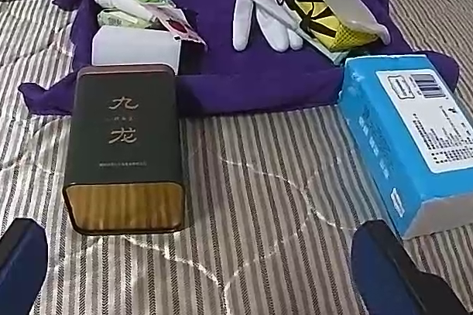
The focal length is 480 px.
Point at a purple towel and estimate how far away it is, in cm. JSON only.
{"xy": [253, 81], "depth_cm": 41.1}
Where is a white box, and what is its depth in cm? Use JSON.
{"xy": [134, 49], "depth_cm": 43.0}
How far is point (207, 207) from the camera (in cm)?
35.7
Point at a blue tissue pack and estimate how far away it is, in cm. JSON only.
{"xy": [421, 140], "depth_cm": 33.2}
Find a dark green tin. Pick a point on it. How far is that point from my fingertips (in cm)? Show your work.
Where the fingertips would meet: at (199, 224), depth ≈ 13.1 cm
Dark green tin: at (125, 146), depth ≈ 31.6 cm
Ahead = object depth - fingertip depth = 31.6 - 13.1 = 18.5 cm
Right of the fingertips ≈ -5.0 cm
Down from the fingertips ≈ -0.4 cm
Distance = √(ahead² + right² + down²) = √(18.5² + (-5.0)² + (-0.4)²) = 19.2 cm
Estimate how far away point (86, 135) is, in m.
0.32
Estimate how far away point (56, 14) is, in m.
0.54
